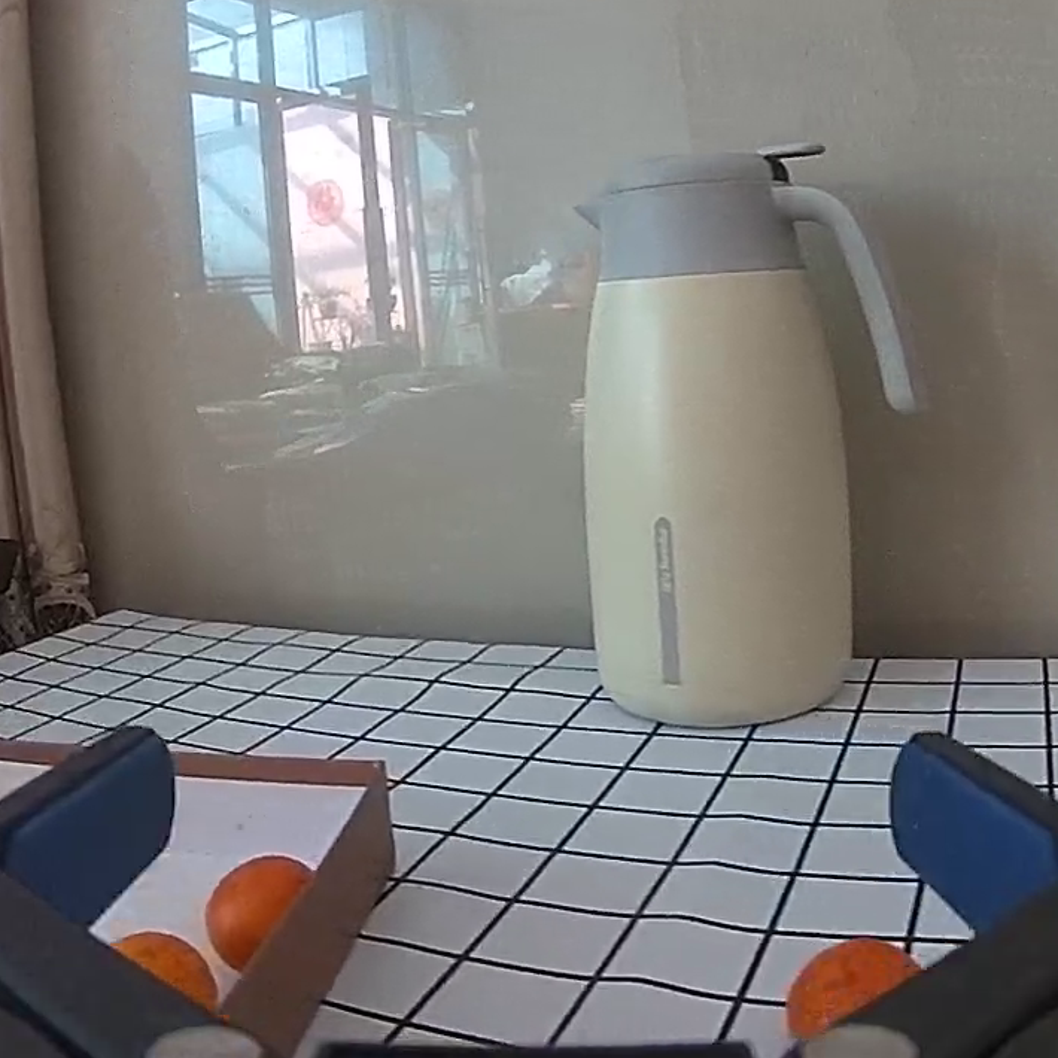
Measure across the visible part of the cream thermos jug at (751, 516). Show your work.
Real span ≈ 26.8 cm
Endpoints: (745, 153), (755, 722)
Apparent span = √((755 - 745)² + (722 - 153)²) = 569 px
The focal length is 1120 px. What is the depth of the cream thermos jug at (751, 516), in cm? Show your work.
Depth = focal length · real span / apparent span = 1120 · 26.8 / 569 = 52.8 cm
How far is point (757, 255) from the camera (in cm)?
50.2
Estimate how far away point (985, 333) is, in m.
0.571
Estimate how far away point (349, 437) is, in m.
0.752
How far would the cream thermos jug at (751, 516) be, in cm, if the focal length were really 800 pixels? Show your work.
Depth = focal length · real span / apparent span = 800 · 26.8 / 569 = 37.7 cm
